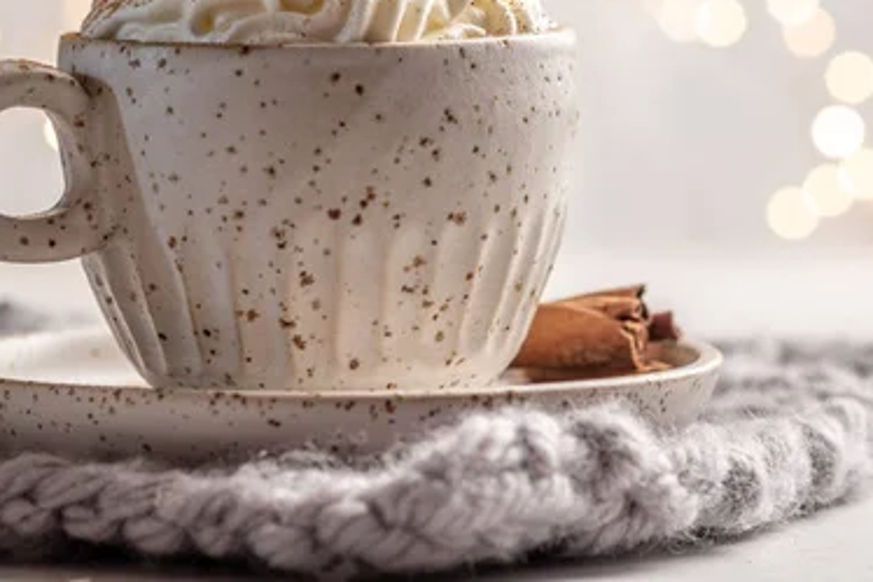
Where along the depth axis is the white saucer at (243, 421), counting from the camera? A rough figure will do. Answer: 57 cm
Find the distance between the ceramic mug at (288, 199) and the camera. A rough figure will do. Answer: 59 cm
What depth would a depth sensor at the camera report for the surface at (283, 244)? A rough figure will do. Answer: 59 cm
